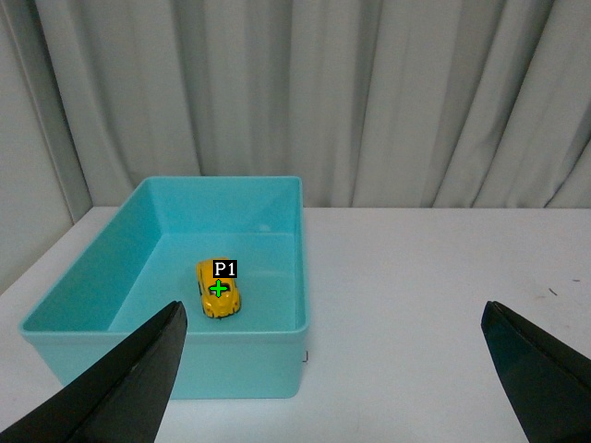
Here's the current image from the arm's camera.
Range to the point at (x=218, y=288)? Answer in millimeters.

426 mm

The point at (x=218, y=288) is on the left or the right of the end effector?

left

